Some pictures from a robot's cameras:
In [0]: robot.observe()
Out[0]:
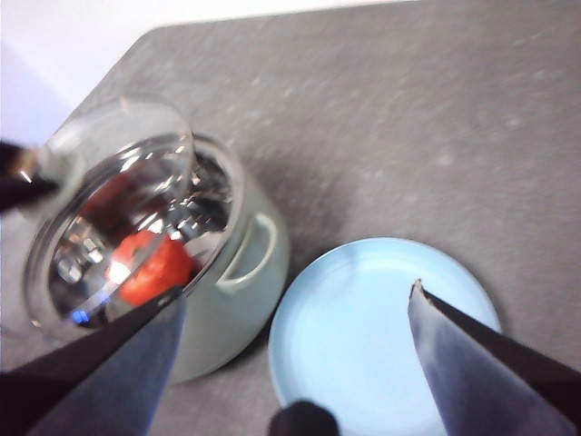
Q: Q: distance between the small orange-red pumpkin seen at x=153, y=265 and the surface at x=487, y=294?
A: ~309 millimeters.
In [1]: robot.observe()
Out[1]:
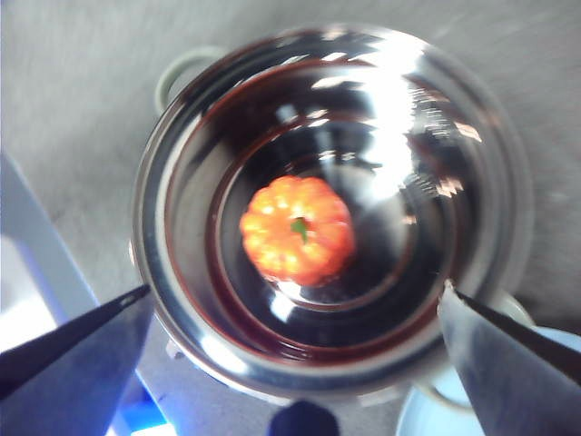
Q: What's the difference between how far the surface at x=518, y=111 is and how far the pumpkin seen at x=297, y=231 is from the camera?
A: ~94 millimeters.
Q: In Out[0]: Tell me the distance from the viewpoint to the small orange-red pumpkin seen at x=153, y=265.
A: ~388 millimeters.
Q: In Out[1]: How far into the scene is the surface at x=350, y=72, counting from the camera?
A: ~285 millimeters.
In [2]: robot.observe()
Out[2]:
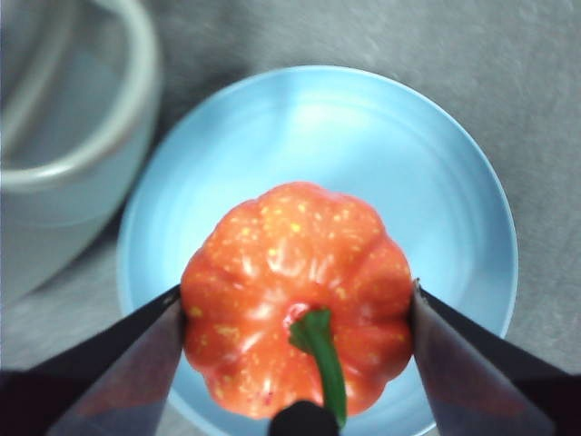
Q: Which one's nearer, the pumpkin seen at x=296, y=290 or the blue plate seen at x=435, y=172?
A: The pumpkin.
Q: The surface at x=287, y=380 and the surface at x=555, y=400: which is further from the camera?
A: The surface at x=287, y=380.
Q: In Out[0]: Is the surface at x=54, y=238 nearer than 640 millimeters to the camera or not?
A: Yes.
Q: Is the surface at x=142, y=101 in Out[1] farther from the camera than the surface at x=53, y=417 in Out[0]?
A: Yes.
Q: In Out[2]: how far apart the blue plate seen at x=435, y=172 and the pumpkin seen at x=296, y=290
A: ~158 millimeters.
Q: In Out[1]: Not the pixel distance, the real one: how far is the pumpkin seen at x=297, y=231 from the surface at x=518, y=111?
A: ~242 millimeters.
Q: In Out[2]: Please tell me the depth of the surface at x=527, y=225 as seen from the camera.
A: ~244 millimeters.
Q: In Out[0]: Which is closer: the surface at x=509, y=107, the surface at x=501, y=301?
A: The surface at x=501, y=301.
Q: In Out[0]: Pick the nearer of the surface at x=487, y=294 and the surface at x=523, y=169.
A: The surface at x=487, y=294.
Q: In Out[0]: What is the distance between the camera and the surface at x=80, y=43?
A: ~1103 millimeters.
